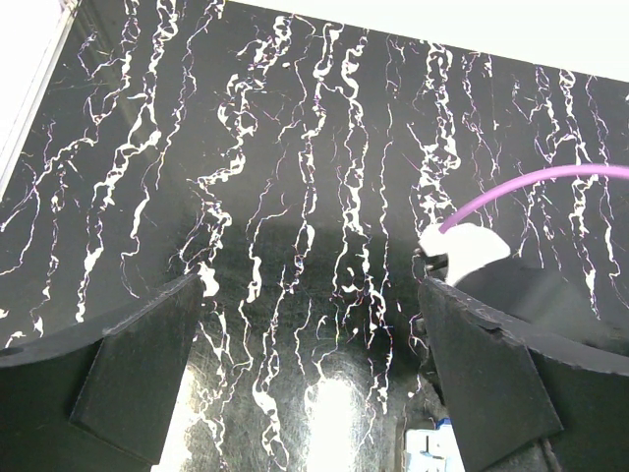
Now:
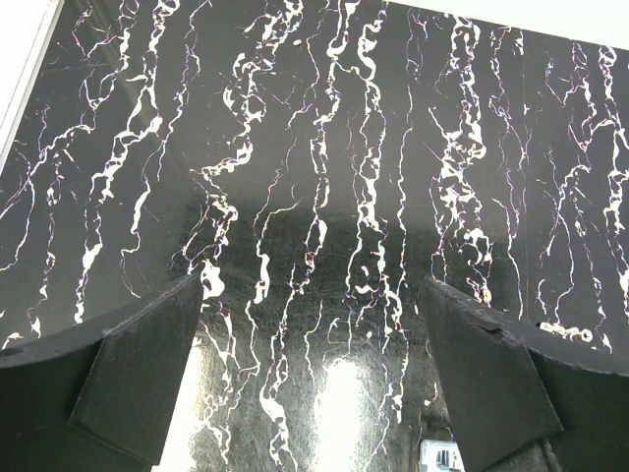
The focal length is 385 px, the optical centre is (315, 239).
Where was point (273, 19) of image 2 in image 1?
[264, 44]
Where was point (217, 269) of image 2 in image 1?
[212, 271]
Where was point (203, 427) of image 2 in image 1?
[199, 420]
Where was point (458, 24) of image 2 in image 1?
[432, 49]
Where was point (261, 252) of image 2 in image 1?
[254, 254]
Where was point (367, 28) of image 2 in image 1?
[349, 52]
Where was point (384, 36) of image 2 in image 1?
[366, 60]
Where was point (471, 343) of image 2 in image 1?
on the gripper
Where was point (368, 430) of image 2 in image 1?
[355, 421]
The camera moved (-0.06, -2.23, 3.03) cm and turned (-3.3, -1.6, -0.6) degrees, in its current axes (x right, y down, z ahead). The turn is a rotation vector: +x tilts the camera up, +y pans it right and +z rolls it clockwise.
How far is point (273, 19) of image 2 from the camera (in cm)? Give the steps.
Same point in image 1: (264, 44)
Lens distortion: small
Without the rotation = (264, 44) rotated by (3.3, 1.6, 0.6) degrees = (276, 15)
Parallax in y = 15 - 19 = -4 px, too small to triangulate
Depth by eye ≈ 48.9 cm
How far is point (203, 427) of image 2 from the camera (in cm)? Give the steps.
Same point in image 1: (199, 420)
Lens distortion: small
Without the rotation = (199, 420) rotated by (3.3, 1.6, 0.6) degrees = (212, 391)
Parallax in y = 391 - 427 = -36 px
Pixels from centre = 391 - 239 = 152 px
Depth = (focal length · move down - pixels from centre · move ahead) / parallax = (385 · (-2.23) - 152 · 3.03) / (-36) = (-858.55 - 460.56) / (-36) = -1319.11 / (-36) = 36.6 cm
